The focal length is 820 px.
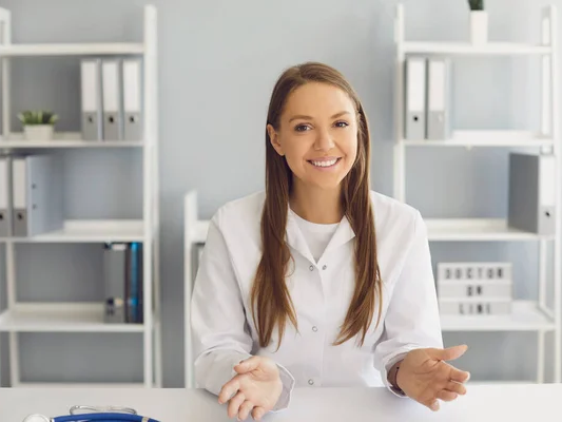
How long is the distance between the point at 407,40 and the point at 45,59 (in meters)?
1.43

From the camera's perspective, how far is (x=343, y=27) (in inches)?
127

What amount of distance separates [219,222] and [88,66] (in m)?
1.54

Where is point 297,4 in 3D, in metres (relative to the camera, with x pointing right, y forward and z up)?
(0.07, 3.23, 0.81)

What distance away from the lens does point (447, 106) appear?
2.96 metres

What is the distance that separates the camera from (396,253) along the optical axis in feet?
5.36

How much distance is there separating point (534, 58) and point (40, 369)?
235cm

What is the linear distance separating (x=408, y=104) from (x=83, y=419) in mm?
2092

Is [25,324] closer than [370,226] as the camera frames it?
No

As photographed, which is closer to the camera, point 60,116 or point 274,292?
point 274,292

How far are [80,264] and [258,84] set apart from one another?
1.02 meters

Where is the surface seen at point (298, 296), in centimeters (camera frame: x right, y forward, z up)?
(4, 161, -17)

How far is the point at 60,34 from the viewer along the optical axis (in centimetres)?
325

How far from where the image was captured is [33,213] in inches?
118

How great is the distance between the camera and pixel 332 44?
3230mm

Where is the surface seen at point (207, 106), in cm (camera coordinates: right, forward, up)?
(-29, 327, 42)

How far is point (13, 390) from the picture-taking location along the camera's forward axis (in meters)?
1.33

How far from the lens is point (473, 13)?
9.85 feet

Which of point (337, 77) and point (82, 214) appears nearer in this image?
point (337, 77)

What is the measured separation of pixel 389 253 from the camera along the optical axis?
163cm

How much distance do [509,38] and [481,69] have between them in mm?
164
